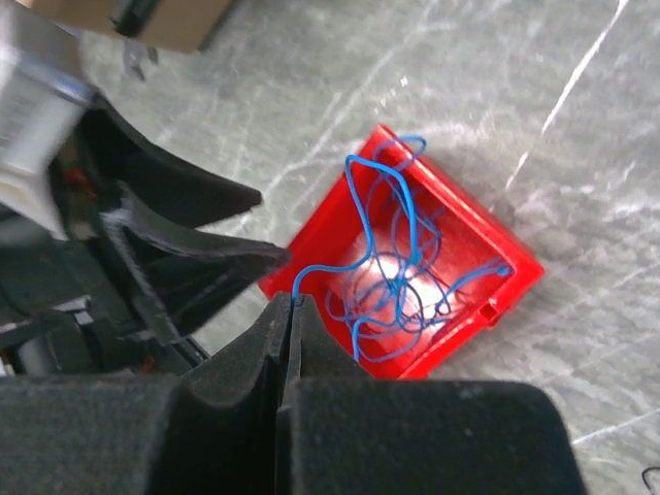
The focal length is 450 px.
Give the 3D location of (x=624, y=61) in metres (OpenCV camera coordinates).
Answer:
(0.169, -0.107, 0.262)

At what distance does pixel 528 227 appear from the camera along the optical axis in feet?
0.977

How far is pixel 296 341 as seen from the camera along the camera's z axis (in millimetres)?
98

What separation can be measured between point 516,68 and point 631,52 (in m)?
0.061

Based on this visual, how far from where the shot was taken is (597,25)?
26.6 centimetres

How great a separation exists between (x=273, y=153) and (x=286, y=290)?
131 mm

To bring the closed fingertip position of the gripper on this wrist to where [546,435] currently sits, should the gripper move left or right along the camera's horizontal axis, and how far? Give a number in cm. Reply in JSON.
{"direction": "right", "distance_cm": 2.7}

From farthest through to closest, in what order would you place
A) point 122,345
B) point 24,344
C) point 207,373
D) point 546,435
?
point 122,345
point 24,344
point 207,373
point 546,435

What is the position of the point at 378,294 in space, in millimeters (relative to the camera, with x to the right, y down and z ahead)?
(38, 36, 351)

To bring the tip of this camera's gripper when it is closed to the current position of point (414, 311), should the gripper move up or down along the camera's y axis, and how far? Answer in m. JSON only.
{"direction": "down", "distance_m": 0.031}

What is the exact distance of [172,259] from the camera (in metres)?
0.209

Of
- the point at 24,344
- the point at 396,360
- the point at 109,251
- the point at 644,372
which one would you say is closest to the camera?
the point at 109,251

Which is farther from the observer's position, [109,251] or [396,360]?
[396,360]

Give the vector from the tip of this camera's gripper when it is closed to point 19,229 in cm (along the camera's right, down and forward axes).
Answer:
(-12.3, -2.6, 3.8)

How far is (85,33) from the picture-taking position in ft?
1.686

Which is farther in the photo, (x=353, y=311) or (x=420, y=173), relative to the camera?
(x=353, y=311)

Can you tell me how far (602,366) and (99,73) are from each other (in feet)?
1.855

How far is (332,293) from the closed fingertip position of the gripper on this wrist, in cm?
21.5

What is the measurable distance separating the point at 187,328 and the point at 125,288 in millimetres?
45

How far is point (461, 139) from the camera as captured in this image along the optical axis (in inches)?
12.31

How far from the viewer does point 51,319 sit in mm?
409

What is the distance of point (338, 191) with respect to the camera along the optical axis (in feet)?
0.912

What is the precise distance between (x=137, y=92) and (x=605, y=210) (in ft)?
1.483

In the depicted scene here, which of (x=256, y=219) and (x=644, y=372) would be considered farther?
(x=256, y=219)

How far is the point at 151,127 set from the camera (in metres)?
0.473

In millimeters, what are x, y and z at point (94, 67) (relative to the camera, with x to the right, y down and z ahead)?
(-278, -212, 512)

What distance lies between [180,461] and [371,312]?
0.322 m
